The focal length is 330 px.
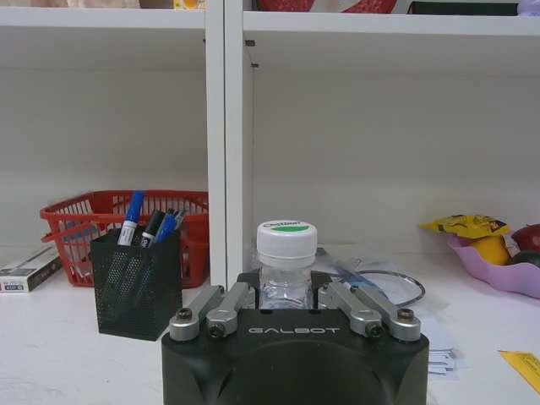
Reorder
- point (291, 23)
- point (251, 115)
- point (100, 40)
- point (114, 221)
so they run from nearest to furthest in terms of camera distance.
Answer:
point (291, 23), point (100, 40), point (114, 221), point (251, 115)

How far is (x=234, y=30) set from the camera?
1.099 feet

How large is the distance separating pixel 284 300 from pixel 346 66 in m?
0.433

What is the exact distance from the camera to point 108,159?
594mm

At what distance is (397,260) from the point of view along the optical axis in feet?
1.984

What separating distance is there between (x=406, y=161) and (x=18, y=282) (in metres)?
0.645

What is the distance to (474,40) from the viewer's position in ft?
1.167

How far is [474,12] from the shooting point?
472 mm

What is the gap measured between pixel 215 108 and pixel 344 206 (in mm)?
351

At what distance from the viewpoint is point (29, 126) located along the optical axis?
0.581 metres

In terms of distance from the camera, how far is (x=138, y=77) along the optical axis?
1.854ft

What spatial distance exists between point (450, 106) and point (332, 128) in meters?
0.208

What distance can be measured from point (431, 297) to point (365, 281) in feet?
0.287

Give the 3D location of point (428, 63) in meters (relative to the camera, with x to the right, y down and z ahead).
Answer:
(0.226, -0.197, 0.471)

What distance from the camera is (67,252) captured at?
45.6 centimetres

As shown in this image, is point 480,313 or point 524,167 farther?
point 524,167

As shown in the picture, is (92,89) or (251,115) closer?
(251,115)

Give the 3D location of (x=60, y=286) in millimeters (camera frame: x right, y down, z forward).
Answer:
(-308, 123, 479)

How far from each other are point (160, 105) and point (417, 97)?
44.6 cm

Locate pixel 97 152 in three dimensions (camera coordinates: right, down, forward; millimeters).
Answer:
(-311, -90, 591)

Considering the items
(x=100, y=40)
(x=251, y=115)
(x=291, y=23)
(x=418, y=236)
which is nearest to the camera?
(x=291, y=23)

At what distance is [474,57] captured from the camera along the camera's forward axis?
0.428m

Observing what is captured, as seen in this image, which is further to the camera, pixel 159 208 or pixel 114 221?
pixel 159 208
